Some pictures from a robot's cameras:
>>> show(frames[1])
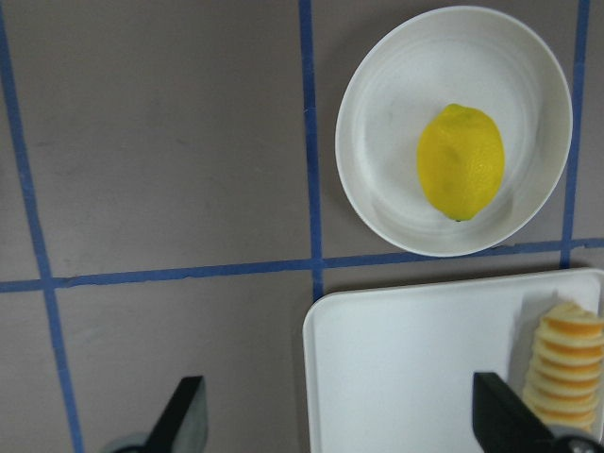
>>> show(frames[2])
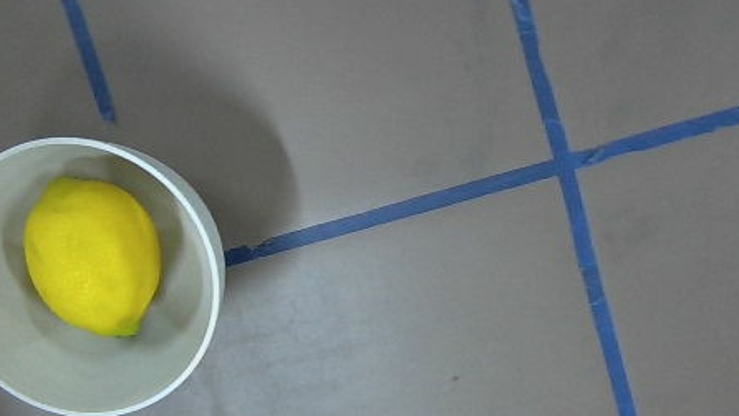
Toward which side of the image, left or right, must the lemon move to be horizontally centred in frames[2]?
Right

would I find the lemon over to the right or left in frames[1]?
Right

